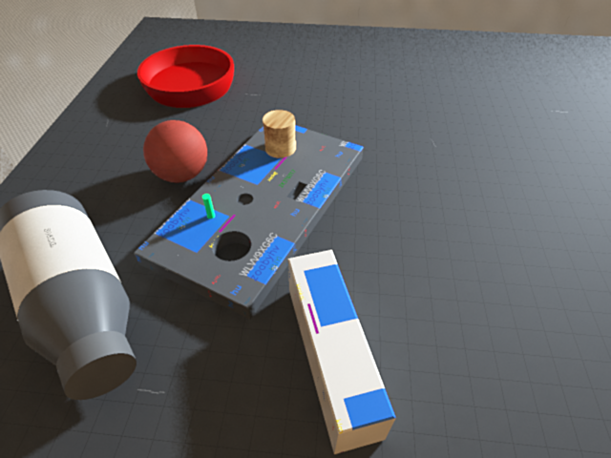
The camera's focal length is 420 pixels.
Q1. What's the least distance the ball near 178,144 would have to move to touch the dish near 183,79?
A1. 63 millimeters.

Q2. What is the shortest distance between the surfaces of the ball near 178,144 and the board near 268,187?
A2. 10 millimeters.

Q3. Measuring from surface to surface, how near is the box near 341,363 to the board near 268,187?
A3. 10 millimeters.

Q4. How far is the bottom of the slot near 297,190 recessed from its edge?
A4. 5 millimeters.

